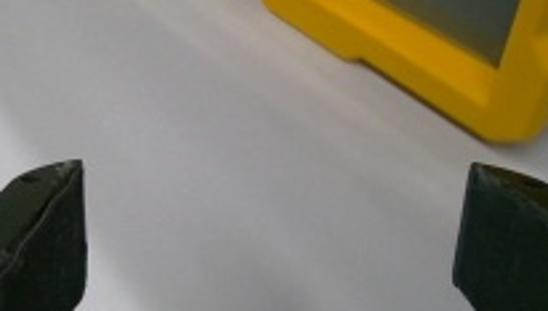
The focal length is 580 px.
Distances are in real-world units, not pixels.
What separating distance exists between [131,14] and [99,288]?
0.140 m

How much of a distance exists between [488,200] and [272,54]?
16.4 centimetres

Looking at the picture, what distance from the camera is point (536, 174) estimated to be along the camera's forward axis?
0.206m

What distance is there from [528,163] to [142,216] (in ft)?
0.446

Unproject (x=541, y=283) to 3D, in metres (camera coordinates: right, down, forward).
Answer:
(0.036, 0.018, 0.083)

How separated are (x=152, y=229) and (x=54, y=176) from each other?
0.381 ft

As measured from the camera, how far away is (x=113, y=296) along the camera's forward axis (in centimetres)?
18.9

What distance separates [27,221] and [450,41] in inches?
6.67

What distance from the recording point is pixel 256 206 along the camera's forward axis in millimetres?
205

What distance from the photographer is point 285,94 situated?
0.234m

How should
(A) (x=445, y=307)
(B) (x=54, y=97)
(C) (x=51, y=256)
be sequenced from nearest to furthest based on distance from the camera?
1. (C) (x=51, y=256)
2. (A) (x=445, y=307)
3. (B) (x=54, y=97)

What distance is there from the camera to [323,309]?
0.181m

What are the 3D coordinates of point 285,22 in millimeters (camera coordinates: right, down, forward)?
(5, -59, 258)

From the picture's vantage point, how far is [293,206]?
0.668 feet

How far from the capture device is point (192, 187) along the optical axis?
212 millimetres

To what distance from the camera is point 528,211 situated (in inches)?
3.40

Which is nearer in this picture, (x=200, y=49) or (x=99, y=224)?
(x=99, y=224)

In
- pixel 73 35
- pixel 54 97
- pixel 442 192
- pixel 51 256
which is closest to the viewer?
pixel 51 256

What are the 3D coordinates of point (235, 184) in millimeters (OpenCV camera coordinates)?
(-15, 11, 211)

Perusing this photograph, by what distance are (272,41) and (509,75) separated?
10.3cm

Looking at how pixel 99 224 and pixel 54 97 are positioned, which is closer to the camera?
pixel 99 224

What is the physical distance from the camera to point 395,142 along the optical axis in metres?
0.216

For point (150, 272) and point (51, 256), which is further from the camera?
point (150, 272)
